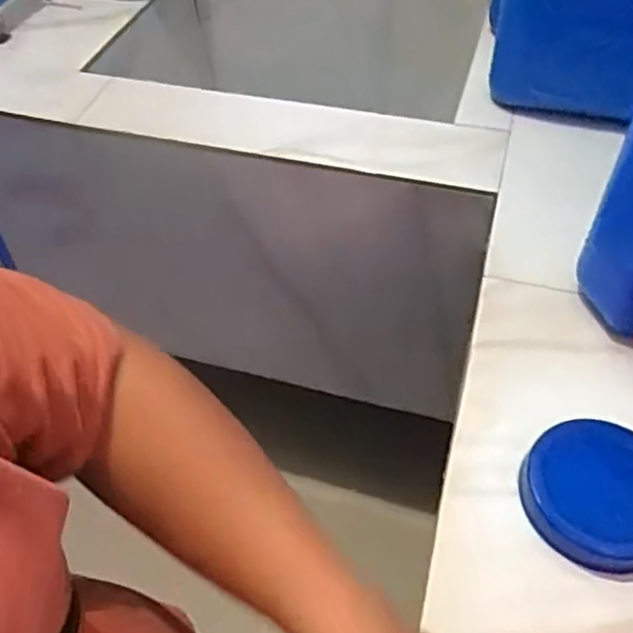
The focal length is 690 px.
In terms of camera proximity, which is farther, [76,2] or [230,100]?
[76,2]

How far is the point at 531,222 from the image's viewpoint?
0.98 metres

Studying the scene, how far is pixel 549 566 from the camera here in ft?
1.82

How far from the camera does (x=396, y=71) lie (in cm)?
139.1

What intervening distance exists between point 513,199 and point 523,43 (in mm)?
211

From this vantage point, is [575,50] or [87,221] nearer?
[575,50]

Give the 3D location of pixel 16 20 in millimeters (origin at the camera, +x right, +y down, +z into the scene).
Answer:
(-516, -509, 1129)

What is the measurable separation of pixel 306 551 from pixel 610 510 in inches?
12.17

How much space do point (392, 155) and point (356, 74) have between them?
25.14 inches

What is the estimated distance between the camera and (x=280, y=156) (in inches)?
35.56

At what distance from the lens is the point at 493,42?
96.4cm

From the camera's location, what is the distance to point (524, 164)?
0.95m

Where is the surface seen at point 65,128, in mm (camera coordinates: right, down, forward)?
(-371, -280, 985)

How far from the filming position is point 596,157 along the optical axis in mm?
903

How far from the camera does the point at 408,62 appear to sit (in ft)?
4.49

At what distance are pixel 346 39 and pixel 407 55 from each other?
12.7 centimetres

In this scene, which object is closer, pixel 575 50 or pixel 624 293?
pixel 624 293

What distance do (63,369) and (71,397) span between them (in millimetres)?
15

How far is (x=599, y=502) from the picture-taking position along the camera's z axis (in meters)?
0.57

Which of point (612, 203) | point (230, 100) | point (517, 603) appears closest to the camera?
point (517, 603)

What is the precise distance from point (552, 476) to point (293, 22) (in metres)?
1.05

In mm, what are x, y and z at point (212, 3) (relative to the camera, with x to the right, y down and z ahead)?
(-205, -621, 1316)

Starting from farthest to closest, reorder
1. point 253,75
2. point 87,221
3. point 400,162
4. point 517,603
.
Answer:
point 253,75 > point 87,221 > point 400,162 > point 517,603
